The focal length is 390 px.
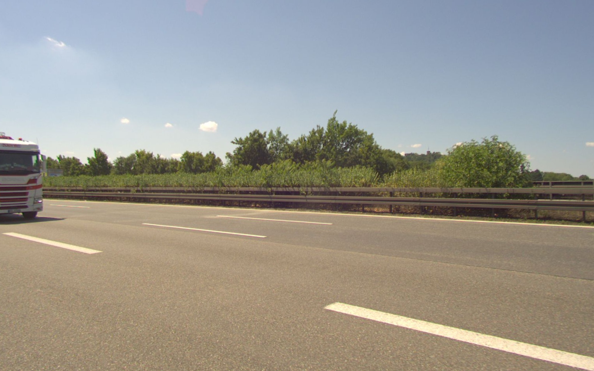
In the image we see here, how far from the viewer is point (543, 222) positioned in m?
13.4

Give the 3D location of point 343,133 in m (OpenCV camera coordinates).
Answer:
(5.23, -5.74, 44.77)

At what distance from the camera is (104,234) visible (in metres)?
11.4

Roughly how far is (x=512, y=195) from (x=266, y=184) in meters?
11.6

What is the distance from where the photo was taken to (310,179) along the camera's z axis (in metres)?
19.8

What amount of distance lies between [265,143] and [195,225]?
39235mm

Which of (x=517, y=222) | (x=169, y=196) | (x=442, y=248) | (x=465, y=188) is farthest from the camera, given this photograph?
(x=169, y=196)

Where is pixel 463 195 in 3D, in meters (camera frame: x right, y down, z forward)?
(6.48, 0.38, 15.64)

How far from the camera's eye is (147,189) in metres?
28.1

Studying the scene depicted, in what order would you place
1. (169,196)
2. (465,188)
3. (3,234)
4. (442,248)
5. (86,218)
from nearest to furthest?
(442,248) → (3,234) → (465,188) → (86,218) → (169,196)

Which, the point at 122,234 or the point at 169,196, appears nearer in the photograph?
the point at 122,234

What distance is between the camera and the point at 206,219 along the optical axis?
1586 cm

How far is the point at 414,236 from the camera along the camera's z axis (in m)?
10.4

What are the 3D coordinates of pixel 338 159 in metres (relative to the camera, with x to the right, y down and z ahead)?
(4.76, -2.93, 45.13)

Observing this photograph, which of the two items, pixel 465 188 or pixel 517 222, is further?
pixel 465 188

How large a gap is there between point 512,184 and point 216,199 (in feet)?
50.5

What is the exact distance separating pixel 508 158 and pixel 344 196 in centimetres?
791

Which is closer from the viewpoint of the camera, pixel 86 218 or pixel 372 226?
pixel 372 226

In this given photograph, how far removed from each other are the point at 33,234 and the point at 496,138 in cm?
1734

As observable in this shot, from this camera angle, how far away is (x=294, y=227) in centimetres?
1281

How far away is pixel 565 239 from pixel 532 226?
2.37 m

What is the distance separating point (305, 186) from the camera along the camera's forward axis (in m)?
20.5

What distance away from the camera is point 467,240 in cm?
995
